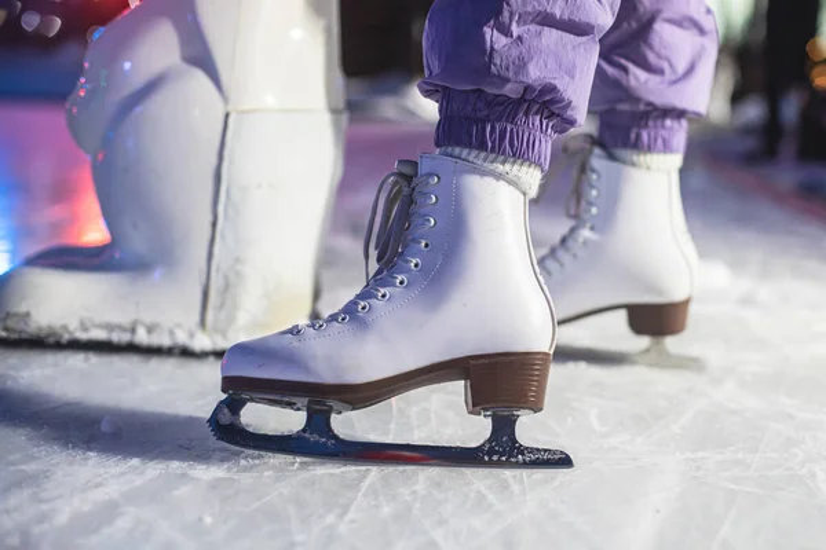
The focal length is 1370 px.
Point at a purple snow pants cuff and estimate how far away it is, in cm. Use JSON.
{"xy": [496, 125], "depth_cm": 104.0}
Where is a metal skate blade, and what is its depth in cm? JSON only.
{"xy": [383, 451], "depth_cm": 106.0}
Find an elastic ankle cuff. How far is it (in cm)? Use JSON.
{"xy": [644, 131], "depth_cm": 133.7}
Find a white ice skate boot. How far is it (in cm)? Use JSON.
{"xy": [415, 323], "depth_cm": 105.3}
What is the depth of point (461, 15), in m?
1.01
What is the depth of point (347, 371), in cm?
104.3
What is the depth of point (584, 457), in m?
1.10
